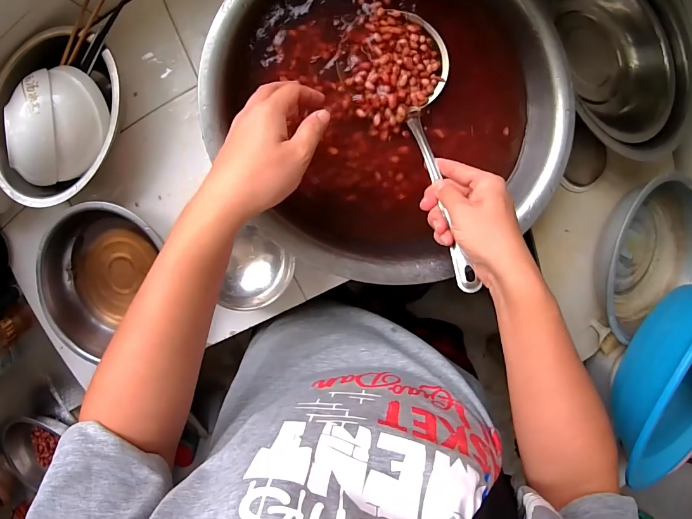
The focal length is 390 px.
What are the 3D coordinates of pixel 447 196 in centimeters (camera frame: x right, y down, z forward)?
(9.7, -6.1, 36.5)

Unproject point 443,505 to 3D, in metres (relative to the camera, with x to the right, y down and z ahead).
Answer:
(0.068, 0.169, 0.226)

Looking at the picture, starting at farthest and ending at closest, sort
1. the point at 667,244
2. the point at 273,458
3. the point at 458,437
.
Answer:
the point at 667,244 > the point at 458,437 > the point at 273,458

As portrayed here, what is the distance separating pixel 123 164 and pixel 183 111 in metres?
0.109

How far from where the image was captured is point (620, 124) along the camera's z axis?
1.472ft

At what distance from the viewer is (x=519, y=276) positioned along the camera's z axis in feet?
1.040

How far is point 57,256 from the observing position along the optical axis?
43.0cm

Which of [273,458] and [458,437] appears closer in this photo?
[273,458]

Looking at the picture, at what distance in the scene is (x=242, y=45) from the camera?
0.359 metres

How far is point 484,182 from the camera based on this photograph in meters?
0.343

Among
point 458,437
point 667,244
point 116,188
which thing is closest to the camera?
point 458,437

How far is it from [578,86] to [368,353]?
1.764 ft

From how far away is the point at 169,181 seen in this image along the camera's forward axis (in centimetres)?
47.5

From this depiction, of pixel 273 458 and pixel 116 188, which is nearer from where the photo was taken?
pixel 273 458

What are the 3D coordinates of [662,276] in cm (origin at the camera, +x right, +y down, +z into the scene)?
(62.4, 2.6, 58.3)

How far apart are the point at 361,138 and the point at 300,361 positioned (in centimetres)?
26.8

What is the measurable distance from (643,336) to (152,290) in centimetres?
66.2

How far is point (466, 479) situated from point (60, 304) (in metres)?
0.539

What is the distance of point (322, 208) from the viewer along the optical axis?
17.78 inches

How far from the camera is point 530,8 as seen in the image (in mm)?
354

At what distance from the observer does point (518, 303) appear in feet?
1.041

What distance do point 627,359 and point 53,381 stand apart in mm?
995
